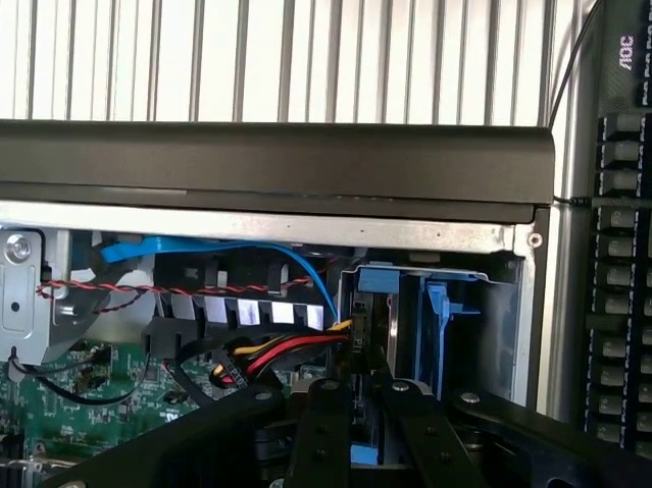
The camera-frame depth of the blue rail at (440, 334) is 18.5 centimeters.
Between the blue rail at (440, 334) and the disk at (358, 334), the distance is 4.4 centimeters.
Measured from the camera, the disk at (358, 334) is 16.6 centimeters away.
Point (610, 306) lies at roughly 26.4 centimeters from the camera.
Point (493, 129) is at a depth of 14.9 centimeters.
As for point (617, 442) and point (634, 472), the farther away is point (617, 442).
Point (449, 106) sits 32.3 centimeters from the camera.
